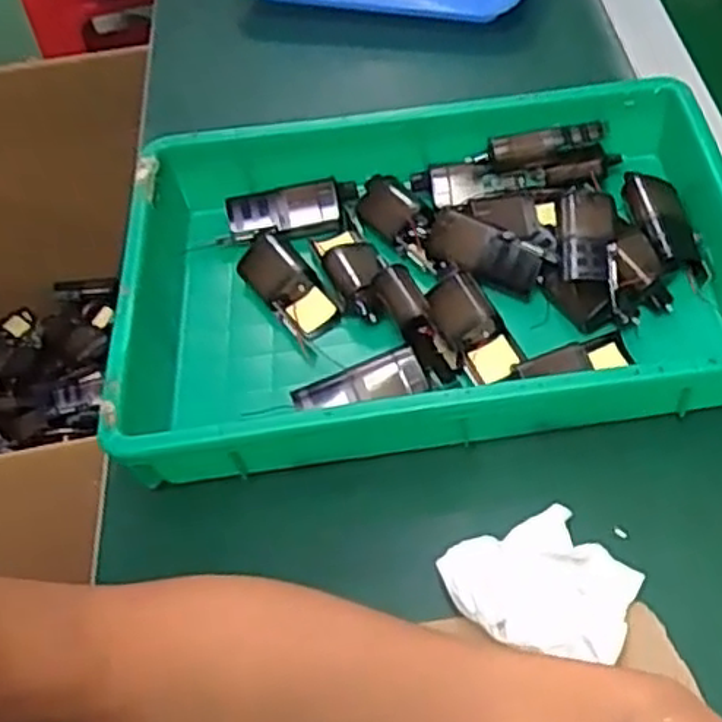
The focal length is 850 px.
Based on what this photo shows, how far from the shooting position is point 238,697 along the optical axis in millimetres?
329

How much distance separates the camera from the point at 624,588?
0.414m

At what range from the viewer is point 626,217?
0.542 meters

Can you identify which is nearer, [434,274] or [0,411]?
[434,274]

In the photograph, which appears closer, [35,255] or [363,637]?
[363,637]

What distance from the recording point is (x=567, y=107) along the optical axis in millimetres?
572

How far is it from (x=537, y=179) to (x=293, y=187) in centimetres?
17.2

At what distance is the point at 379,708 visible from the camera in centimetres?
30.3

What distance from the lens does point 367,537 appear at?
496 mm

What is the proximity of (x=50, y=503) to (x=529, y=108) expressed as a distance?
1.489ft

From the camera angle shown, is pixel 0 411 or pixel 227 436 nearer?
pixel 227 436

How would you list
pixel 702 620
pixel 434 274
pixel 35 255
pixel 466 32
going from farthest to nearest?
pixel 35 255 > pixel 466 32 > pixel 434 274 > pixel 702 620

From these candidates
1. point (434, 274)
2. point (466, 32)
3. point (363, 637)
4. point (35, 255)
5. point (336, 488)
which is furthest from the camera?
point (35, 255)

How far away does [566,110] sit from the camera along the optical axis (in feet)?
1.872

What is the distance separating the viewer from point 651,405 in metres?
0.457

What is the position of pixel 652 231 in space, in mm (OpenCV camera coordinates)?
(190, -84, 531)

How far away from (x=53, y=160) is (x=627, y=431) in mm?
775

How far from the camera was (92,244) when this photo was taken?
3.651ft

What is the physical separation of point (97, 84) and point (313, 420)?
65.3 cm

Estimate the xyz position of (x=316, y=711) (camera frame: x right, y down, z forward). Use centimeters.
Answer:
(-1.5, 12.7, 31.4)

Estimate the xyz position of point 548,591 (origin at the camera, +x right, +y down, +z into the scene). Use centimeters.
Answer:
(9.4, 11.4, 41.3)

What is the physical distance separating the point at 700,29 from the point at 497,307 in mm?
557

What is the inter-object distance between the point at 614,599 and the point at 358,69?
0.520 meters
